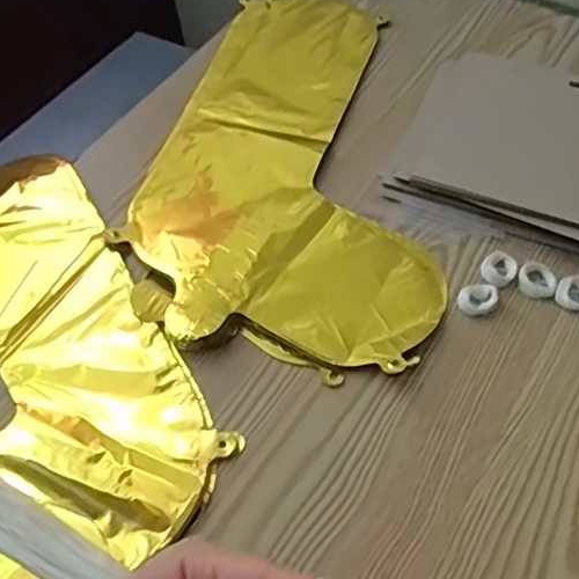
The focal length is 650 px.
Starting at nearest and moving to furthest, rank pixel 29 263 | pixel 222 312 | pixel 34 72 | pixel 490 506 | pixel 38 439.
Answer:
1. pixel 490 506
2. pixel 38 439
3. pixel 222 312
4. pixel 29 263
5. pixel 34 72

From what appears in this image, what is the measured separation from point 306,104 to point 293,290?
208 millimetres

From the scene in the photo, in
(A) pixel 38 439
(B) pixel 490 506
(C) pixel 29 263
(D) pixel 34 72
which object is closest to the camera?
(B) pixel 490 506

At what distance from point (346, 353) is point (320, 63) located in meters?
0.320

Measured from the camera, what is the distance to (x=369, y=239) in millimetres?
479

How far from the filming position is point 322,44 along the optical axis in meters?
0.634

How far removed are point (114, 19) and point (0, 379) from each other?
33.43 inches

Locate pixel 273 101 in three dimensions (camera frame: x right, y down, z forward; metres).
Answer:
(-0.013, -0.167, 0.588)

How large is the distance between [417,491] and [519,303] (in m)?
0.154

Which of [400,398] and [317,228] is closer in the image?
[400,398]

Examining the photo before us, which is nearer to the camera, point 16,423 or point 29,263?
point 16,423

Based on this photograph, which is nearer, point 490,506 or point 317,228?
point 490,506

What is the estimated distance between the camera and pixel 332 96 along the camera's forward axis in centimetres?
58.4

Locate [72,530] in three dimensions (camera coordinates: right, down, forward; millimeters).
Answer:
(-119, 133, 356)

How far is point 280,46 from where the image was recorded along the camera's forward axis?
2.066 ft

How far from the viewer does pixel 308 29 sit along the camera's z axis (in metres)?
0.648

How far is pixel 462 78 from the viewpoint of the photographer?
586mm

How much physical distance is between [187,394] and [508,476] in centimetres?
20.1

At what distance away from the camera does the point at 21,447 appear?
39.0cm

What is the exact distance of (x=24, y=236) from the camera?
506 mm

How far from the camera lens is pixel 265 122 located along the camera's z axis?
57.2 cm

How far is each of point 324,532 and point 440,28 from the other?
495 mm

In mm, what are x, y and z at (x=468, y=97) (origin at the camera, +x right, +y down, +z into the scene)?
(156, -166, 565)
